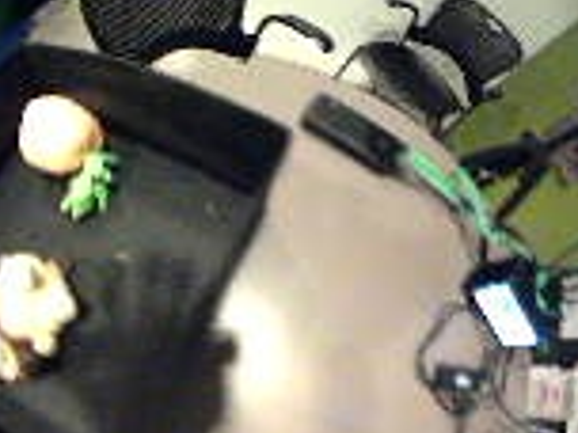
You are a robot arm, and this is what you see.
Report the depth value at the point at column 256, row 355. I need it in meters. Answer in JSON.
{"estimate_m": 0.311}

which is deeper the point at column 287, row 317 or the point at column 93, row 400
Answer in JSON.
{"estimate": "point at column 287, row 317"}

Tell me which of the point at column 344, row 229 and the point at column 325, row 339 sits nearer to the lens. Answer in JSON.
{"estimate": "point at column 325, row 339"}

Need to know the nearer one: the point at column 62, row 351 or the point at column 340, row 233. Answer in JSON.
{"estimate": "point at column 62, row 351"}

